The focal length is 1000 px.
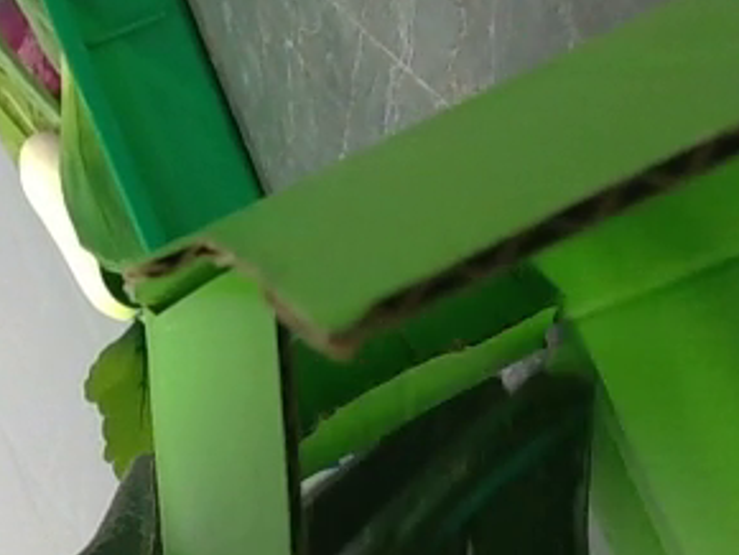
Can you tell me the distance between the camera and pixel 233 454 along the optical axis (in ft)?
0.325

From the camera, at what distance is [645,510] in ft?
0.669

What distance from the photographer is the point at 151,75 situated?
1.508 feet

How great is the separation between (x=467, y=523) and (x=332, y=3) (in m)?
0.154

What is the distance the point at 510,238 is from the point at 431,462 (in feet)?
0.402

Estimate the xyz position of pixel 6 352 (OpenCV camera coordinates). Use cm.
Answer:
(-27.5, 5.6, 72.4)

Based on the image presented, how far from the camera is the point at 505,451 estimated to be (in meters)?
0.191

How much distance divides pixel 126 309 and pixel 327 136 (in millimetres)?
237

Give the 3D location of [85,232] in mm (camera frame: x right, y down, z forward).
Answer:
(-142, -23, 487)

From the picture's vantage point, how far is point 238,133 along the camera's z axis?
0.475 meters

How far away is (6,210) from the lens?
743 millimetres

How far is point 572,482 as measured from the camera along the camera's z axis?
0.200 meters

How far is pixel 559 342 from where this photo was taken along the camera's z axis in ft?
0.690

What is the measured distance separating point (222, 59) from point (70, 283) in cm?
35.1

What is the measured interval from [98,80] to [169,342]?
0.373 metres

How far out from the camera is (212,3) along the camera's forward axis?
41.9cm

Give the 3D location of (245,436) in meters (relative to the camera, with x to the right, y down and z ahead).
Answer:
(-0.012, 0.016, 0.097)
